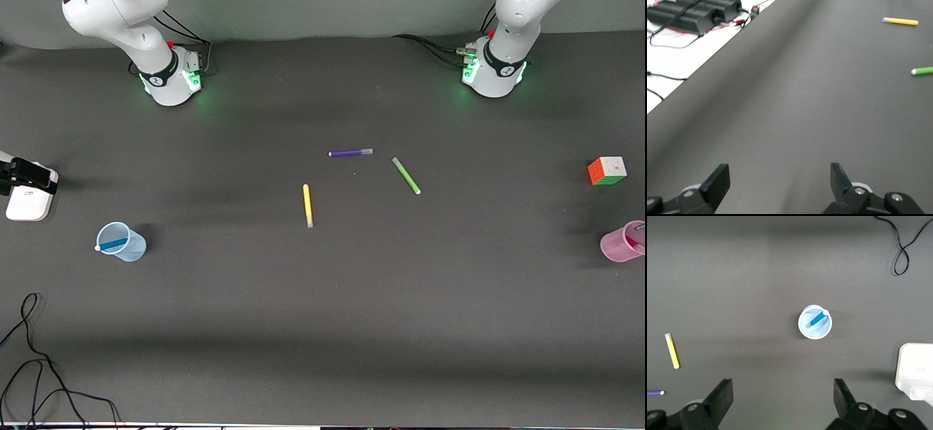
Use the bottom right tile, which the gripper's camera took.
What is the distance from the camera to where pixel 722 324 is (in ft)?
1.93

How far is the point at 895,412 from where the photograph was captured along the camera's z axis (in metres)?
0.10

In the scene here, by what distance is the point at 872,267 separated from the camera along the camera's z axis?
522 mm

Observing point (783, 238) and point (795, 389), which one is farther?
point (795, 389)

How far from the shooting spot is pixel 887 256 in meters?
0.51

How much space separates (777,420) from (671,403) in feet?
1.37

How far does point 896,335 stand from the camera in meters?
0.56

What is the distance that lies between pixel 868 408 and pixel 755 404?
0.62 meters

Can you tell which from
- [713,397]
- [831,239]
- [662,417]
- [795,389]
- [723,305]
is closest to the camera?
[662,417]

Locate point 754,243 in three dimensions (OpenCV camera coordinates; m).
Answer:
(-0.112, -0.248, 0.530)

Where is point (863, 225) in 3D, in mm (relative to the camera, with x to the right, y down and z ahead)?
(210, -289, 501)

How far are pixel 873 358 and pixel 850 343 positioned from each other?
96 millimetres

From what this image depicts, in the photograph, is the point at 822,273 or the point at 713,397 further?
the point at 822,273

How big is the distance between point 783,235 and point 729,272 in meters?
0.20

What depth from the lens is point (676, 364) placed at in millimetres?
619

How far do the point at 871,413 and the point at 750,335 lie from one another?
1.724 ft

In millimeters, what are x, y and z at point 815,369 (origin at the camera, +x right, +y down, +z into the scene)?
(86, 161, 599)

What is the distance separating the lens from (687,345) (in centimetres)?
61.2

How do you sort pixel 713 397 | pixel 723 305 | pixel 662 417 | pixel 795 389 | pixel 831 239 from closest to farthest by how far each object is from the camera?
pixel 662 417 → pixel 713 397 → pixel 831 239 → pixel 723 305 → pixel 795 389

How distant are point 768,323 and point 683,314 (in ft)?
0.97

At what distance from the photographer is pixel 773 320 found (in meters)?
0.57

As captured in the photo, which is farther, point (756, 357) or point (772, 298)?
point (756, 357)

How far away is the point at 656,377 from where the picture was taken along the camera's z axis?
2.124 feet
